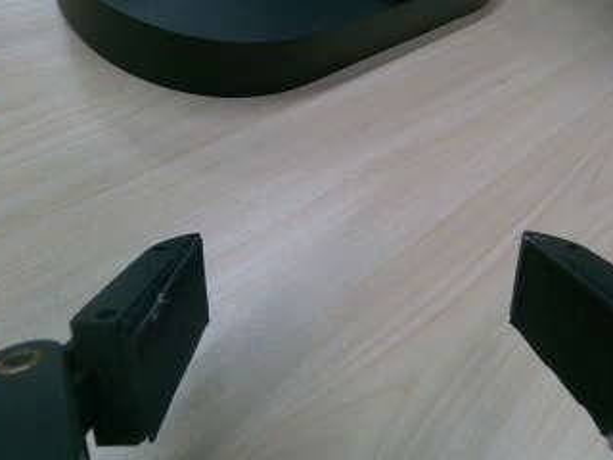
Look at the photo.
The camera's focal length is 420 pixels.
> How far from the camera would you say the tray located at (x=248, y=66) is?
around 173 mm
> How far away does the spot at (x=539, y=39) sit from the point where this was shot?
around 264 mm
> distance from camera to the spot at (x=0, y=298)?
around 131 mm
